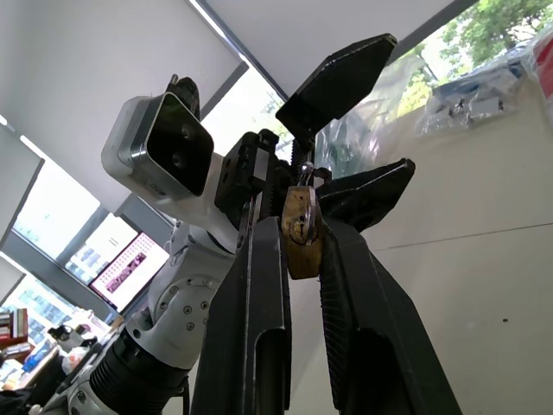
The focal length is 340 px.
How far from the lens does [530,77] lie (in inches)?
15.56

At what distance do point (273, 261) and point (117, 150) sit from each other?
10.5 cm

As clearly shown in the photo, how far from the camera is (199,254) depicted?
20.7 centimetres

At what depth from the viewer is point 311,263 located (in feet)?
0.294

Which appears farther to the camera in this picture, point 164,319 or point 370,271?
point 164,319

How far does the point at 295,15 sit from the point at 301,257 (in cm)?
86.3

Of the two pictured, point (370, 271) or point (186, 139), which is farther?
point (186, 139)

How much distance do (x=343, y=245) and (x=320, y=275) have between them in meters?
0.016

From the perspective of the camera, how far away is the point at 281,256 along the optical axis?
0.076m

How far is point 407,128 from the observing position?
23.65 inches

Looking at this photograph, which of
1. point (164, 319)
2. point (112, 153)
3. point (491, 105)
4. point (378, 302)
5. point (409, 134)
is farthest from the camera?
point (409, 134)

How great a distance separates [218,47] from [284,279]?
967 mm

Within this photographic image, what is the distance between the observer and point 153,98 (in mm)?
159

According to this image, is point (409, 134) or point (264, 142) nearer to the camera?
point (264, 142)

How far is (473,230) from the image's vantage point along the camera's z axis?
0.330m

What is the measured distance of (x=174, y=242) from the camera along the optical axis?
0.725 feet

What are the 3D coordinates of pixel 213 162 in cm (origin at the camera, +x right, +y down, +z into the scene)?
(-3.2, -2.4, 18.5)

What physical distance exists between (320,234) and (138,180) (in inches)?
3.84

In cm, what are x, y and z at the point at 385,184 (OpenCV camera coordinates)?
(4.1, -0.8, 12.5)

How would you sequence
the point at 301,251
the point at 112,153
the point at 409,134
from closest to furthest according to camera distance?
the point at 301,251 → the point at 112,153 → the point at 409,134

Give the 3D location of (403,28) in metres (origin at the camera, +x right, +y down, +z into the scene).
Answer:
(0.282, -0.385, 0.736)

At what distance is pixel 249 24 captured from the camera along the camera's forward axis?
2.876ft
